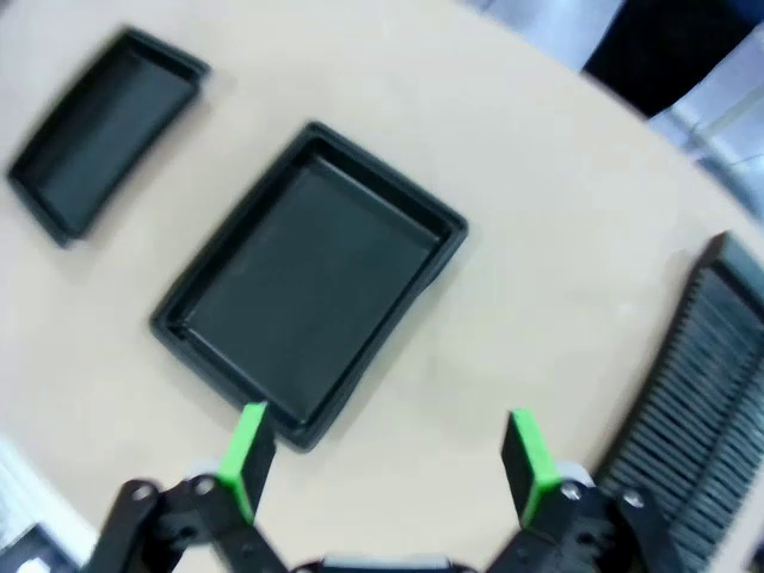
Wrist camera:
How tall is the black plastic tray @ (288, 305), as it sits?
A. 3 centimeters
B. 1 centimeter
A
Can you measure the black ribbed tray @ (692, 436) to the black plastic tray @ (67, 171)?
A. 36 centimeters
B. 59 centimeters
B
